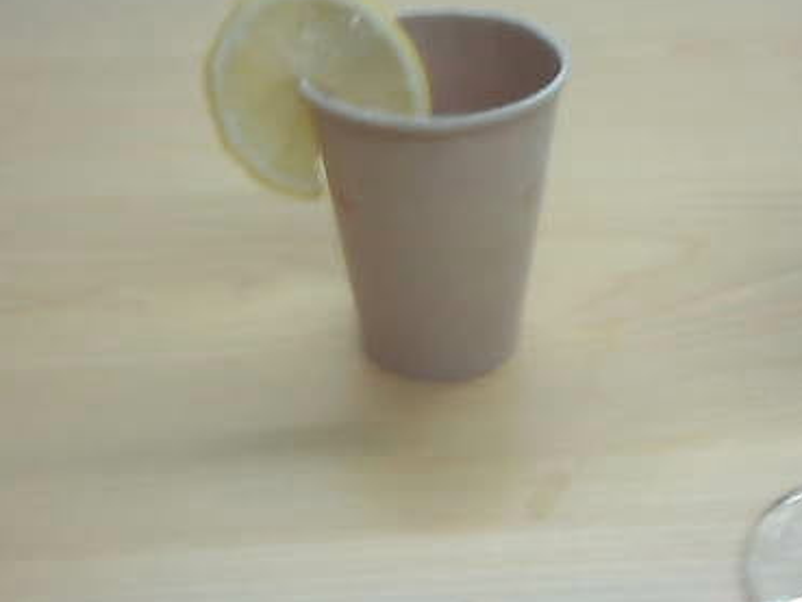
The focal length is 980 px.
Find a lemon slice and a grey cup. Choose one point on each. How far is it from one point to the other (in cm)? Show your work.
Lemon slice: pixel (305, 27), depth ~ 26.1 cm
Grey cup: pixel (435, 194), depth ~ 25.9 cm
Offset across the image ~ 5.6 cm
Depth offset = 26.1 - 25.9 = 0.2 cm
Distance = sqrt(offset across the image**2 + depth offset**2) = sqrt(5.6**2 + 0.2**2) = 5.6 cm
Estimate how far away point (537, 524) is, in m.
0.264
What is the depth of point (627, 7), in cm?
56.4
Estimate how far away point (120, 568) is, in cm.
25.6
